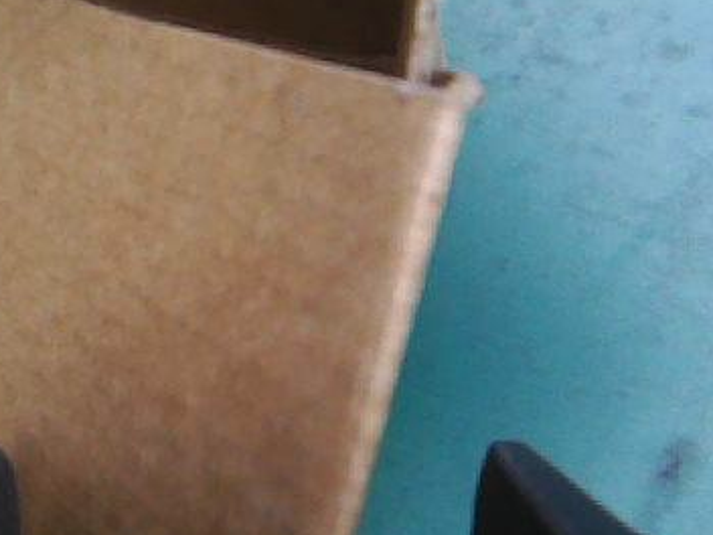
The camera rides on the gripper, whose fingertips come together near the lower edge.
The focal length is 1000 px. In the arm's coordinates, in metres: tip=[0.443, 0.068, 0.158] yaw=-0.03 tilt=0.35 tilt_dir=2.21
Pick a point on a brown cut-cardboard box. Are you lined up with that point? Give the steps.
Brown cut-cardboard box: pixel (171, 219)
Spot straight below the gripper: (237, 515)
Error right in the picture: about -0.006 m
Error up in the picture: about 0.037 m
Picture right, in the arm's axes = (cos(yaw), sin(yaw)) = (cos(-0.03), sin(-0.03)) = (1.000, -0.030)
Picture up, in the arm's axes = (-sin(yaw), cos(yaw)) = (0.030, 1.000)
Move = error right * picture right + error up * picture up = -0.006 * (1.000, -0.030) + 0.037 * (0.030, 1.000) = (-0.005, 0.037) m
Target = tip + move = (0.443, 0.068) + (-0.005, 0.037) = (0.438, 0.105) m
Distance to move = sqrt((-0.005)^2 + 0.037^2) = 0.037 m
Lined up (within 0.02 m)? 0.037 >= 0.02, so no
